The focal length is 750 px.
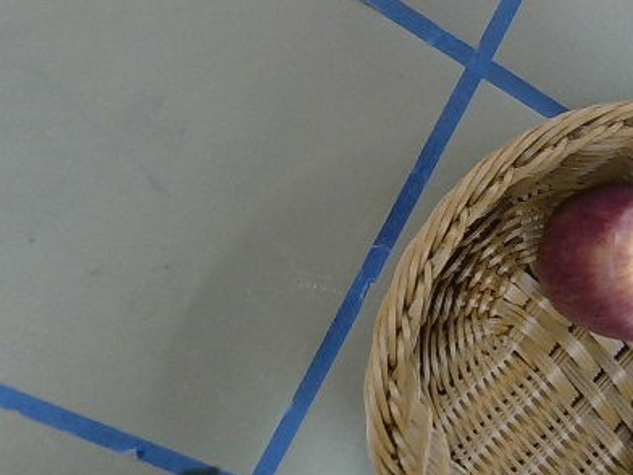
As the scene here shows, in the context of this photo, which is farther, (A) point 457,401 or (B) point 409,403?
(A) point 457,401

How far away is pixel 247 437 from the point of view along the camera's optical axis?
0.37 meters

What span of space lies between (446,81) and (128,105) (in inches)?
5.78

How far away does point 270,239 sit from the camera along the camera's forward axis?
0.35 metres

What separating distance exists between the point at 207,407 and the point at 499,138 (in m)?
0.19

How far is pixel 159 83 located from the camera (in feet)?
1.10

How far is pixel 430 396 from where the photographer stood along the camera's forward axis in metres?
0.37

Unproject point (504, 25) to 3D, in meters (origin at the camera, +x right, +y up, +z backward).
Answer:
(0.092, 0.104, -0.357)

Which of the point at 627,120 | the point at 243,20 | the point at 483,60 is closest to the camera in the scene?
the point at 627,120

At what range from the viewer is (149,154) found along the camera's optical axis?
0.34m

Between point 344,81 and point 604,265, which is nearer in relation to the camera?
point 604,265

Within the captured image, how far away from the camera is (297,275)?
1.179ft

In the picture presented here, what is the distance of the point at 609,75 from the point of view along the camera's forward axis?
1.217 ft

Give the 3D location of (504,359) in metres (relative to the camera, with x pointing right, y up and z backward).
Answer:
(0.094, -0.061, -0.372)

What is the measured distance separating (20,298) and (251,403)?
0.11 meters

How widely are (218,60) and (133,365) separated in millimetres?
143

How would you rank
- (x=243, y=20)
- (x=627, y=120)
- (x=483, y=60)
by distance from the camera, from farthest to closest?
(x=483, y=60) → (x=243, y=20) → (x=627, y=120)

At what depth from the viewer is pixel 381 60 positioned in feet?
1.15

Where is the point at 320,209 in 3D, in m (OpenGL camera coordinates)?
(0.002, 0.013, -0.356)

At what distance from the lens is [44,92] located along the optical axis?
32.8 centimetres

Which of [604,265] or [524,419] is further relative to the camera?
[524,419]

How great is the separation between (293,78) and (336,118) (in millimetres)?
27

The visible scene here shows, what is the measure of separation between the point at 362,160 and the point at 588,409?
17.8 centimetres
